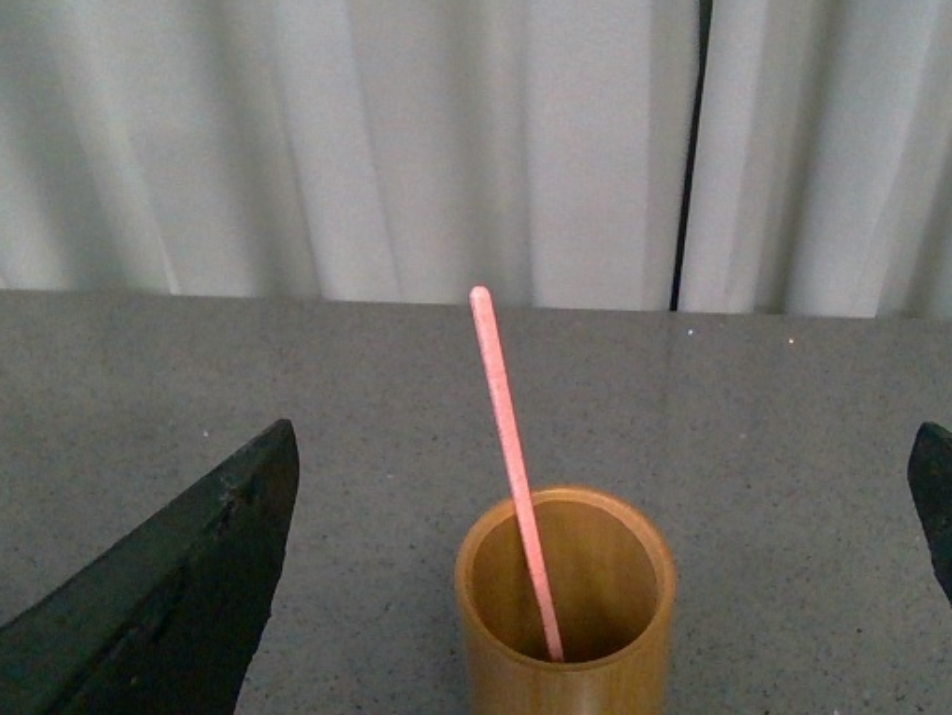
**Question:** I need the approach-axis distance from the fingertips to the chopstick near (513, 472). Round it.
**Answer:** 0.14 meters

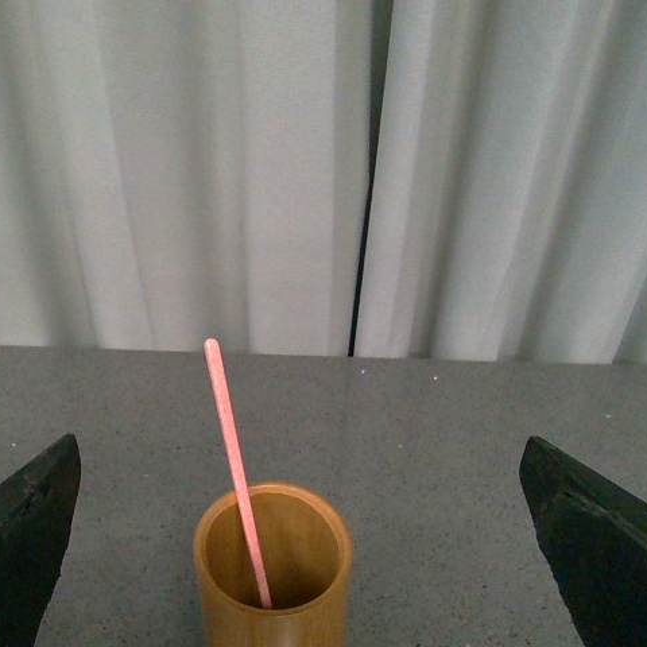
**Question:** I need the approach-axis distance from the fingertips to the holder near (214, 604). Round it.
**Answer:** 0.08 meters

